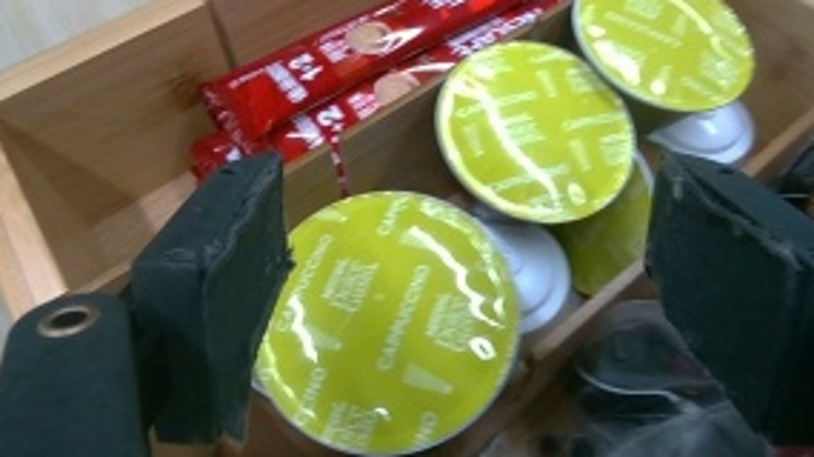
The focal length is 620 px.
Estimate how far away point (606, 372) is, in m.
0.15
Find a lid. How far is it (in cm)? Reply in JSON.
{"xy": [389, 341], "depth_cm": 11.8}
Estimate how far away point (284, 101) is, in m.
0.19
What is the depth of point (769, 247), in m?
0.07
